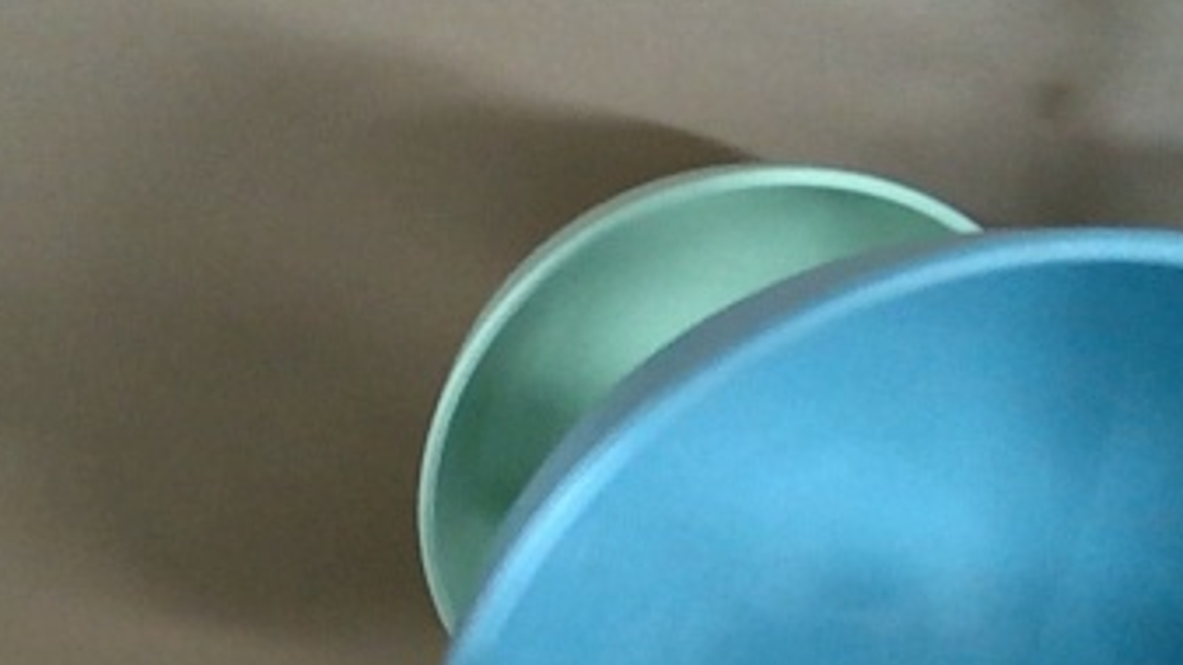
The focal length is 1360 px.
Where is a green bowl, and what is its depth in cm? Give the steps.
Position in the image: (684, 246)
Edge pixels: (416, 500), (844, 171)
Span in the image = √((844 - 416)² + (500 - 171)²) = 540 px
True span ≈ 9.7 cm
Depth = focal length × true span / span in the image = 1360 × 9.7 / 540 = 24.4 cm
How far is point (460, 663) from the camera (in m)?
0.141
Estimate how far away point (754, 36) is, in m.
0.287
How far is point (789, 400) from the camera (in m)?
0.170
